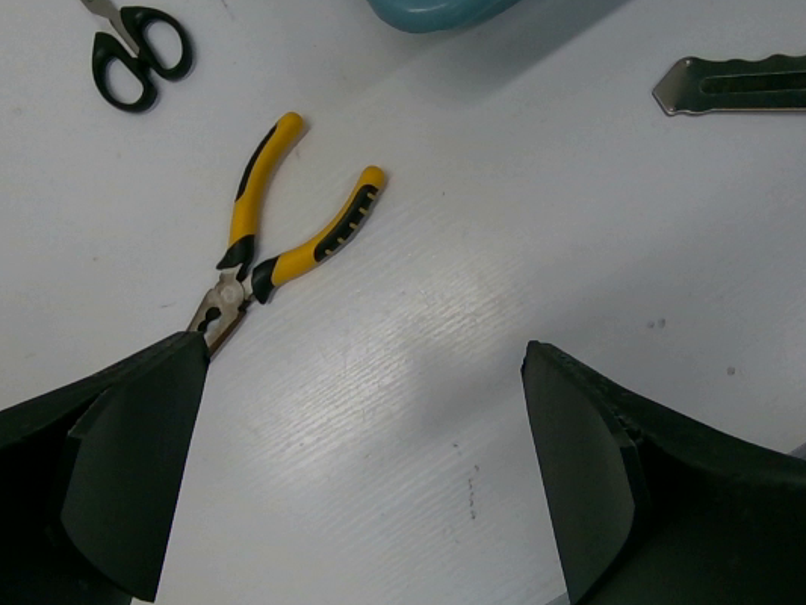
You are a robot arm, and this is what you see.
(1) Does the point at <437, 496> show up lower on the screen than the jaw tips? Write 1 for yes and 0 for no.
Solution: 1.
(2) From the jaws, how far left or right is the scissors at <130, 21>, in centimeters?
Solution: 15 centimeters left.
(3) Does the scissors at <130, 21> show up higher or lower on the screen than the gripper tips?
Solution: Higher.
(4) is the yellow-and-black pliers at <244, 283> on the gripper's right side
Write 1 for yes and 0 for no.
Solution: 0
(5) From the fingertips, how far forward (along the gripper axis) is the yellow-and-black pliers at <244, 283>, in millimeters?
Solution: 126 millimeters.
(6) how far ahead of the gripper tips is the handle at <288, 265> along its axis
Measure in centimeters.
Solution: 13 centimeters.
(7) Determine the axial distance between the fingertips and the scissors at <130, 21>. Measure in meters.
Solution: 0.27 meters.
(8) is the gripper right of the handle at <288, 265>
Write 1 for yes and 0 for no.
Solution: 1
